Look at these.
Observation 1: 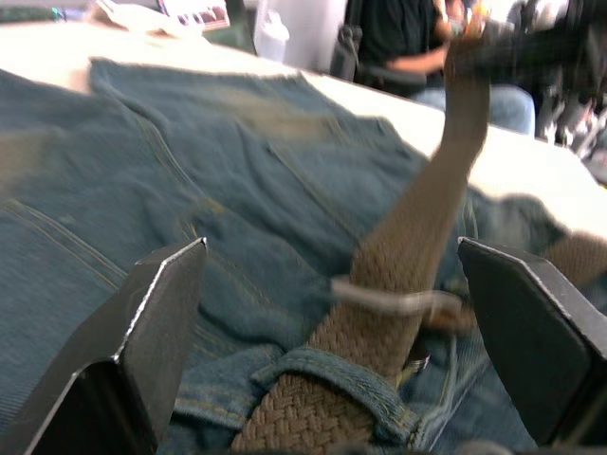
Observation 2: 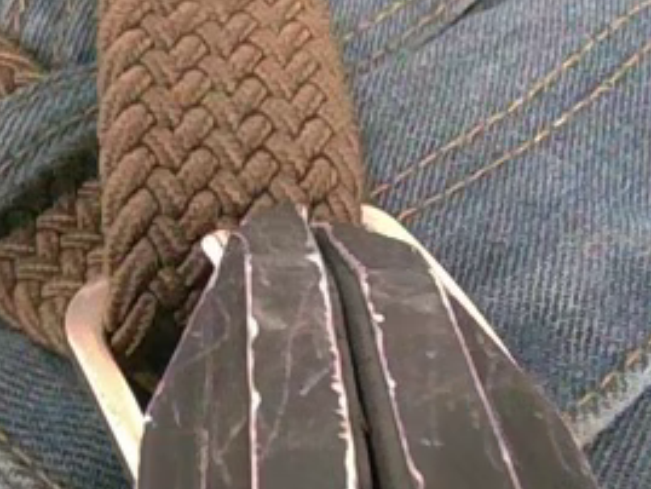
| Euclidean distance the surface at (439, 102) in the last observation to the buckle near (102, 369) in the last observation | 6.3 centimetres |
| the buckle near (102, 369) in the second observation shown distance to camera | 9.8 centimetres |
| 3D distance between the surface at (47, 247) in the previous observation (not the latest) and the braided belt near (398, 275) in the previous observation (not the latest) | 18.0 centimetres |
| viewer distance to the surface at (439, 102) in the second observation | 13.5 centimetres |
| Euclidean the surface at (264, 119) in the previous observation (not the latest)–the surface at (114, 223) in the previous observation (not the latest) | 21.8 centimetres |
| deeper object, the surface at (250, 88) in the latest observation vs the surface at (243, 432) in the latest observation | the surface at (250, 88) in the latest observation |
